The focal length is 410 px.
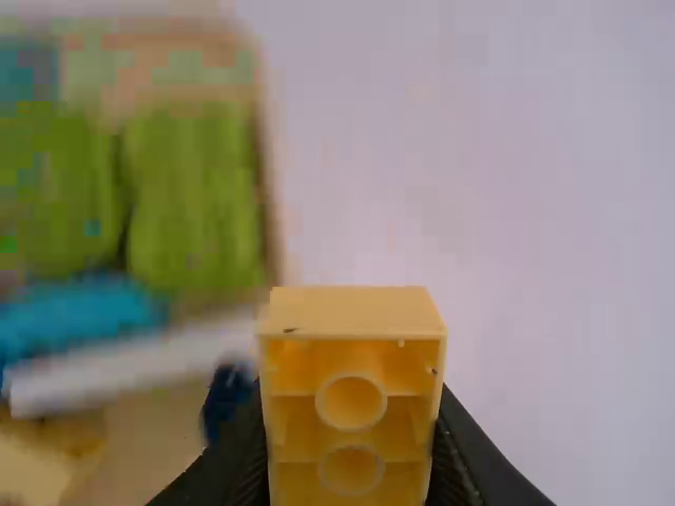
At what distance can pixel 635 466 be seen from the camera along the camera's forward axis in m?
0.231

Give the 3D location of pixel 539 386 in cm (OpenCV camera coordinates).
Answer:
(10.6, 7.1, 22.5)

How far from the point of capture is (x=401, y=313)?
7.6 cm

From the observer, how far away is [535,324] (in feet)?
0.745

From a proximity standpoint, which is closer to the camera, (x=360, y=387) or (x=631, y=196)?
(x=360, y=387)

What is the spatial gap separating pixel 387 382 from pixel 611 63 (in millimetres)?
267

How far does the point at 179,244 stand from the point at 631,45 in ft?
0.926

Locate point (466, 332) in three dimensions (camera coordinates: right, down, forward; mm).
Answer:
(64, 41, 221)

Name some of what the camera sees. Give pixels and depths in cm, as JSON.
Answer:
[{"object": "yellow block", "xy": [351, 316], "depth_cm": 7.5}]

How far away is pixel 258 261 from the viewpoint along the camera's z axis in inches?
7.84

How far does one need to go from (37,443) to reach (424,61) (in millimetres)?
268

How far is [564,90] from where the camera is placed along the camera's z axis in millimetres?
239

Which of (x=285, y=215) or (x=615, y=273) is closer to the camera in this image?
(x=285, y=215)

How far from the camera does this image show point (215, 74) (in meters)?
0.206

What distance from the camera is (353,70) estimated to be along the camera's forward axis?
0.221 meters

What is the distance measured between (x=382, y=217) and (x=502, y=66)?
11.4cm

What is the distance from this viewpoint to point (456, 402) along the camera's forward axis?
8.0 centimetres

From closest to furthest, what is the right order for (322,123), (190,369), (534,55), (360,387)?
(360,387), (190,369), (322,123), (534,55)
